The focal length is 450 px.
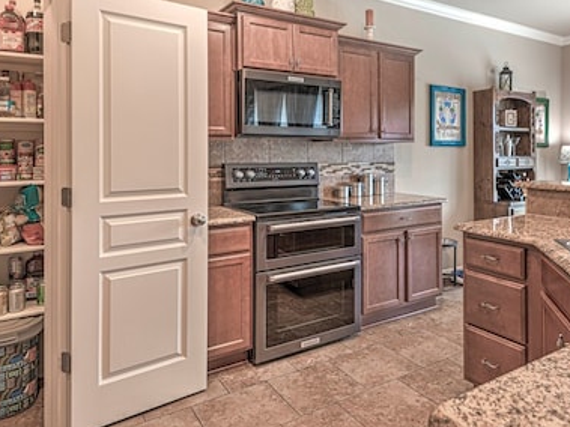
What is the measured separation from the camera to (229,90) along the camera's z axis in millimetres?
2922

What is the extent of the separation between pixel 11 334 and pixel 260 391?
1258 mm

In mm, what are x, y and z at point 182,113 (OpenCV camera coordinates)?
(-510, -522, 2391)

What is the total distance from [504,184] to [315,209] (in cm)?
269

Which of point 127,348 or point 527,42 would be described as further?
point 527,42

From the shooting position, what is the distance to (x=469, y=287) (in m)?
2.22

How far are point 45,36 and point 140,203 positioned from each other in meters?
0.87

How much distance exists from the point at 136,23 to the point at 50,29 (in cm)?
36

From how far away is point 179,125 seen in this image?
239cm

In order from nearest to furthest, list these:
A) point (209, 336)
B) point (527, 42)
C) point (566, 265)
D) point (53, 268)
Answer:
point (566, 265) < point (53, 268) < point (209, 336) < point (527, 42)

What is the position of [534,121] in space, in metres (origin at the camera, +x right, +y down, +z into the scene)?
(2.76, -1.02, 4.57)

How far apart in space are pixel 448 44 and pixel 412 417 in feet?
11.7

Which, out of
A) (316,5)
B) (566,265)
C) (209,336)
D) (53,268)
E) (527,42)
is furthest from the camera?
(527,42)

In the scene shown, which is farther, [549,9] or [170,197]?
[549,9]

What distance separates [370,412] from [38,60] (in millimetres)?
2529

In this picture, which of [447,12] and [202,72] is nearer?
[202,72]

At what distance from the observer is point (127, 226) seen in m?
2.29

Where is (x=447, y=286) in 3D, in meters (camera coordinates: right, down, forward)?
(1.57, 0.69, 4.22)

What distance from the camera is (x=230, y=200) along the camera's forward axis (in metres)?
3.23

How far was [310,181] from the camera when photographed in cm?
355

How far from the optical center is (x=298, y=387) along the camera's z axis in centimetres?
257

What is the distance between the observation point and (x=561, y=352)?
0.84m

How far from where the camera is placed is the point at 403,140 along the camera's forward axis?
3715mm
